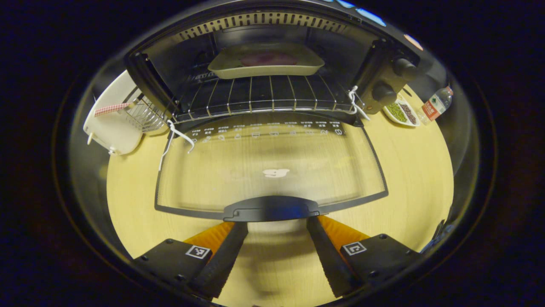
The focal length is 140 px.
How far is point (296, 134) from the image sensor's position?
0.629 ft

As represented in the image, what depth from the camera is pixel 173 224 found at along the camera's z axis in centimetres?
14.2

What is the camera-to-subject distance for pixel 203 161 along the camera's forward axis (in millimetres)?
179

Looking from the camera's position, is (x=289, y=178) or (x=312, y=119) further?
(x=312, y=119)

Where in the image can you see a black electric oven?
(273, 64)

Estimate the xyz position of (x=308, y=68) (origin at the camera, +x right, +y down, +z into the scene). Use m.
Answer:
(0.045, -0.128, 0.135)

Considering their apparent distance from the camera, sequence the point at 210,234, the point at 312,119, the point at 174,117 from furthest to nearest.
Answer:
the point at 312,119 → the point at 174,117 → the point at 210,234

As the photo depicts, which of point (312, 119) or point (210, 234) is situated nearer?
point (210, 234)

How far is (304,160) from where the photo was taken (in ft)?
0.578

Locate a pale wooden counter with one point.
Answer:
(408, 170)

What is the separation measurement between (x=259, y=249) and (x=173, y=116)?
0.237 metres

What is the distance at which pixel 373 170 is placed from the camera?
0.168 metres

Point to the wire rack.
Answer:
(264, 96)

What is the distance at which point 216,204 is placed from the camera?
155 millimetres

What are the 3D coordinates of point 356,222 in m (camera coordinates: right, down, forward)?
(0.114, 0.103, 0.140)

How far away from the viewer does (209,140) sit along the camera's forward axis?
0.626 ft

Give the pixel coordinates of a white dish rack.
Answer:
(117, 120)

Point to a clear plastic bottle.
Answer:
[436, 104]

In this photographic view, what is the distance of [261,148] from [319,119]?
0.349 ft

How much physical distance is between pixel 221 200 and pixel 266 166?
7.7 centimetres

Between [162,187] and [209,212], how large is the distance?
0.105m

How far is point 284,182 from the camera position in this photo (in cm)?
16.6
